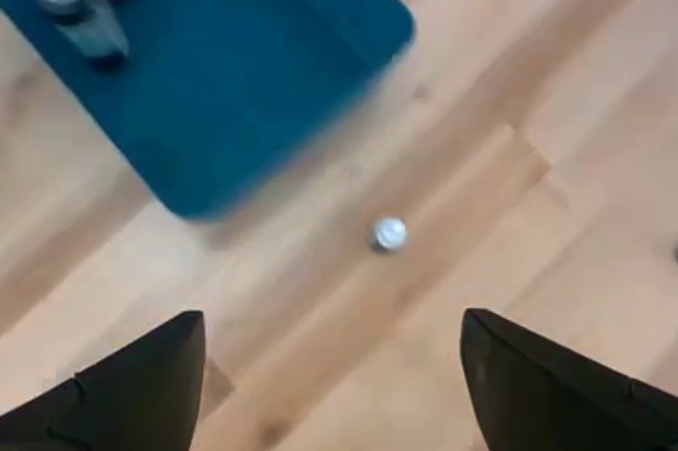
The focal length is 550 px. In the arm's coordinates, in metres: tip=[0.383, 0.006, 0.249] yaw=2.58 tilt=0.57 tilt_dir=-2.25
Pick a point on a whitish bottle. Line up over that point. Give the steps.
Whitish bottle: at (389, 234)
Spot straight below the gripper: (277, 355)
Offset right in the picture ≈ 0.067 m
Offset up in the picture ≈ 0.073 m
Picture right, in the arm's axes = (cos(yaw), sin(yaw)) = (cos(2.58), sin(2.58)) = (-0.846, 0.533)
Picture up, in the arm's axes = (-sin(yaw), cos(yaw)) = (-0.533, -0.846)
Move = offset right * picture right + offset up * picture up = 0.067 * (-0.846, 0.533) + 0.073 * (-0.533, -0.846) = (-0.096, -0.026) m
Goal = tip + move = (0.383, 0.006) + (-0.096, -0.026) = (0.287, -0.020) m
Distance to move = sqrt((-0.096)^2 + (-0.026)^2) = 0.099 m
Already lined up (within 0.02 m)? 0.099 >= 0.02, so no
